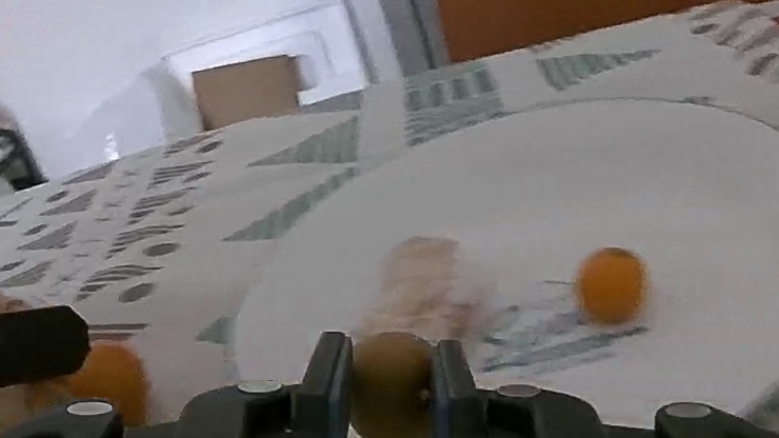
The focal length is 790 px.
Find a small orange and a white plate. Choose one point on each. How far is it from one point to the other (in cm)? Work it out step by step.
Small orange: at (612, 285), depth ≈ 24.1 cm
White plate: at (734, 218), depth ≈ 25.3 cm
Difference in the image plane ≈ 5.2 cm
Depth difference = 25.3 - 24.1 = 1.2 cm
Straight-line distance = √(difference in the image plane² + depth difference²) = √(5.2² + 1.2²) = 5.3 cm
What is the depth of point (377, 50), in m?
1.733
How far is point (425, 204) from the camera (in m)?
0.318
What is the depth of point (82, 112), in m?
1.822
